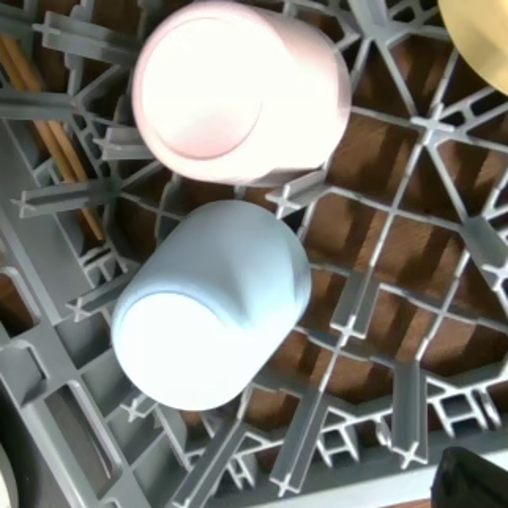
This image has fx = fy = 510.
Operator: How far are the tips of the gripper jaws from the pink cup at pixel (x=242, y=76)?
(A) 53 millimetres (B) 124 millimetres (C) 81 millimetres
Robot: B
